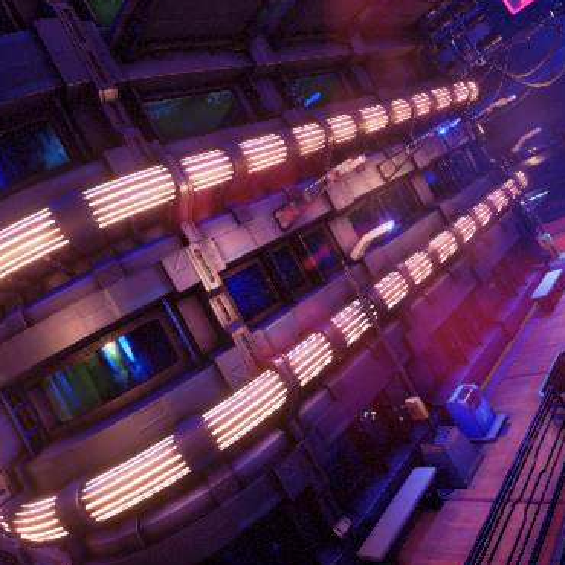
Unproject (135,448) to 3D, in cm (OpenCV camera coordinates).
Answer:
(-269, 302, 997)

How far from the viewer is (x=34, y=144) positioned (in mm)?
10361

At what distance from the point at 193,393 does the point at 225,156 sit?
500cm

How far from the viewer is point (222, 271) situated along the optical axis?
35.7 ft

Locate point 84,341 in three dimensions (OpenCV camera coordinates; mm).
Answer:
(-3725, 1046, 10023)

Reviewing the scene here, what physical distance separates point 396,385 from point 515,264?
8.93m

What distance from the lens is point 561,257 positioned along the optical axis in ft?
62.1

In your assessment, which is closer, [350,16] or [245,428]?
[245,428]

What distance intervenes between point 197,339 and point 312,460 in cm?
346

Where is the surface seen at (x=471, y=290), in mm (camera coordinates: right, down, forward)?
(6594, 248, 16569)

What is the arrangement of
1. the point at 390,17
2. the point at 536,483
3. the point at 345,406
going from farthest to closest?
1. the point at 390,17
2. the point at 345,406
3. the point at 536,483

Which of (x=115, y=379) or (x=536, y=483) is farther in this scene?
(x=115, y=379)

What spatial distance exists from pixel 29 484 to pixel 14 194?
5907 mm

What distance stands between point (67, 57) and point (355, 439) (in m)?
10.8

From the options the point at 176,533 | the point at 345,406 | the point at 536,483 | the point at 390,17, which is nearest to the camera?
the point at 536,483

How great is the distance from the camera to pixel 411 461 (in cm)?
1275

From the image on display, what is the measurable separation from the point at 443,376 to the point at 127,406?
9.45 m

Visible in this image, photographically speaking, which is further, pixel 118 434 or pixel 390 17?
pixel 390 17

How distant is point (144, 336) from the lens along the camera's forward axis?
10639 millimetres

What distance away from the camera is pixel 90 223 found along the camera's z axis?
9.14 m

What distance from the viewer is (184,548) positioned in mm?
10088

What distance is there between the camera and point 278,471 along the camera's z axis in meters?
10.3

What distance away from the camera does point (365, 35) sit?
1706 cm
